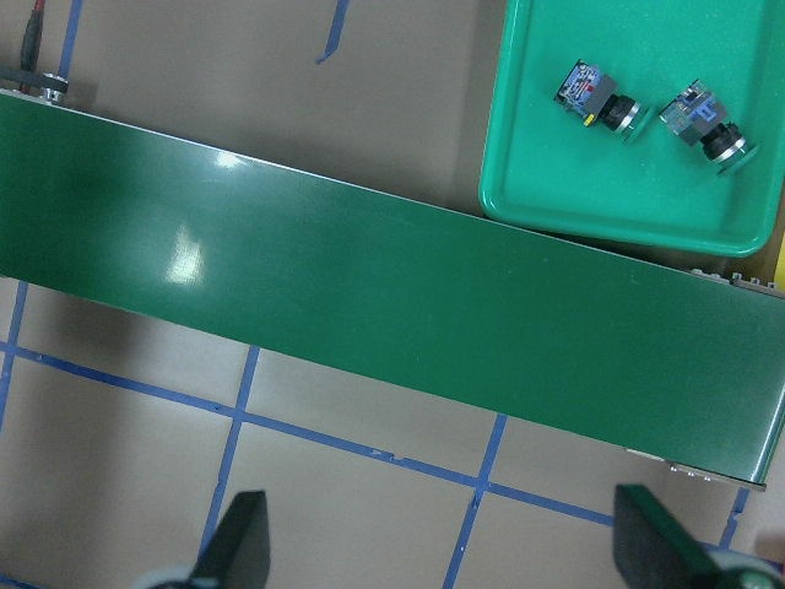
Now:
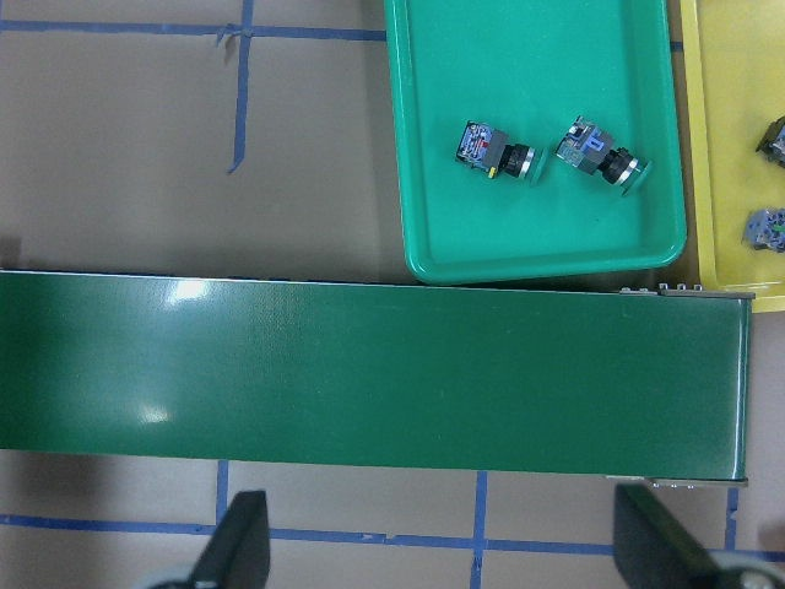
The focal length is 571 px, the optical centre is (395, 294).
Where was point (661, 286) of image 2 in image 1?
[735, 276]
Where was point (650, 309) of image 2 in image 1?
[713, 295]
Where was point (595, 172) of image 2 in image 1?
[695, 143]
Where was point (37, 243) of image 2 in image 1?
[113, 94]
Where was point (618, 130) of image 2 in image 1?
[730, 105]
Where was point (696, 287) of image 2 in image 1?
[770, 285]
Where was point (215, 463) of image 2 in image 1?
[245, 349]
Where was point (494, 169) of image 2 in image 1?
[593, 117]
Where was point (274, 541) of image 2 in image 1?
[286, 435]
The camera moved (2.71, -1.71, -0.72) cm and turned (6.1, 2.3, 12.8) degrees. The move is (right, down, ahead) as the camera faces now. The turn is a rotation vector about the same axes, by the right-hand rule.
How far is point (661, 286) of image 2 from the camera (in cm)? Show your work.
In image 1: (735, 276)
Lens distortion: small
Corrected for the turn = (735, 276) rotated by (-6.1, -2.3, -12.8) degrees = (698, 266)
Parallax in x = 698 − 661 = 37 px
Pixels from centre = 698 − 395 = 303 px
Depth = (focal length × move right − pixels from centre × move ahead) / parallax = (571 × 2.71 − 303 × (-0.72)) / 37 = (1547.41 − (-218.16)) / 37 = 1765.57 / 37 = 47.7 cm
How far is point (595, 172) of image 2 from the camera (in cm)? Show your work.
In image 1: (695, 143)
Lens distortion: small
Corrected for the turn = (695, 143) rotated by (-6.1, -2.3, -12.8) degrees = (627, 151)
Parallax in x = 627 − 595 = 32 px
Pixels from centre = 627 − 395 = 232 px
Depth = (focal length × move right − pixels from centre × move ahead) / parallax = (571 × 2.71 − 232 × (-0.72)) / 32 = (1547.41 − (-167.04)) / 32 = 1714.45 / 32 = 53.6 cm
